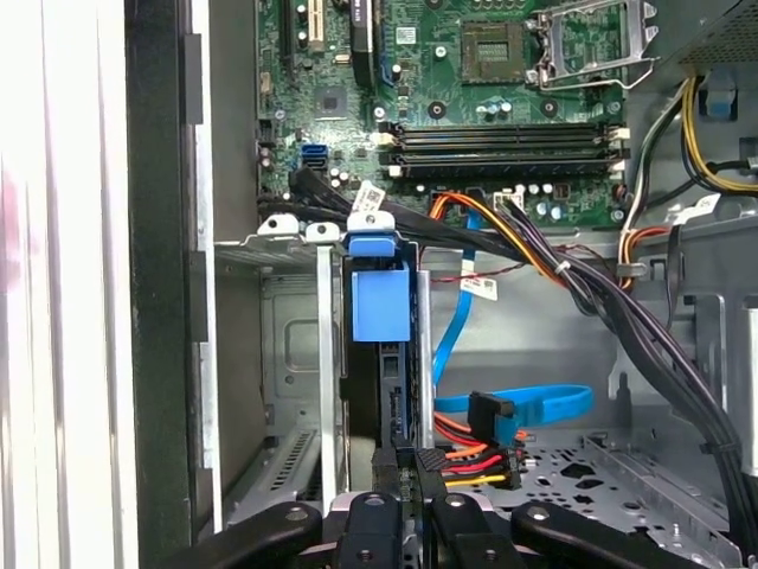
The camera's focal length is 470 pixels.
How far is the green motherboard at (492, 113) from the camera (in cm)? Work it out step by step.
Physical size ≈ 24.4 cm
Edge pixels: (259, 113), (623, 113)
Size in the image = 623 − 259 = 364 px
Distance from the camera = focal length × physical size / size in the image = 470 × 24.4 / 364 = 31.5 cm
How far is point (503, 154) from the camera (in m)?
0.31
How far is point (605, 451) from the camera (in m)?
0.32
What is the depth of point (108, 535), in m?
0.34
